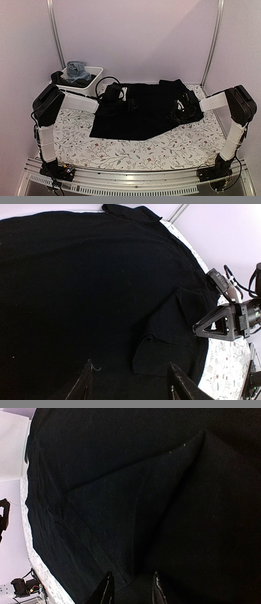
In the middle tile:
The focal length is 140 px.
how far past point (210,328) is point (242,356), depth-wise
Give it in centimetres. 9.8cm more distance.
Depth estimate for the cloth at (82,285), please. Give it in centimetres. That's 21.0cm.
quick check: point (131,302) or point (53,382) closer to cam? Point (53,382), by the look of it.
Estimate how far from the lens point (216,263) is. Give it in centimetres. That's 51.5cm.
